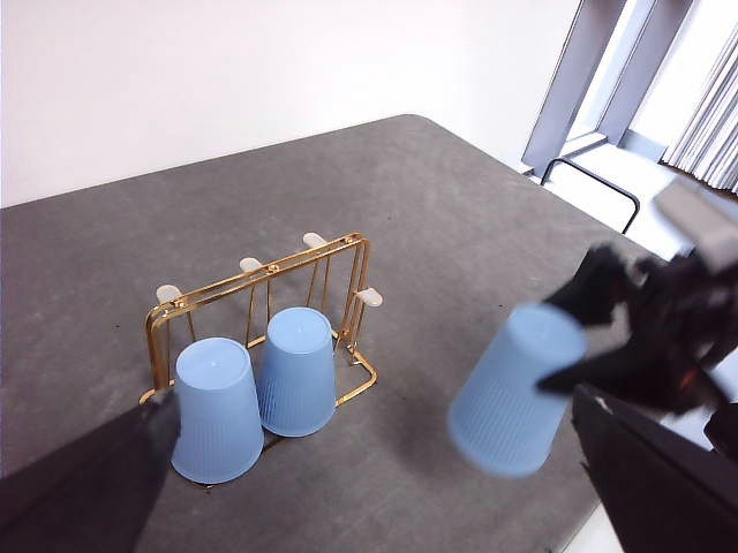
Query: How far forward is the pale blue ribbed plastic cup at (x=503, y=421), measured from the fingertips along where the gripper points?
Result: 23.7 centimetres
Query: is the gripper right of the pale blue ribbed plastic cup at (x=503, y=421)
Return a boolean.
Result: False
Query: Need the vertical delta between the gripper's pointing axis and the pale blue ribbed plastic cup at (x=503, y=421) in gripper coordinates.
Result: 17.6 centimetres down
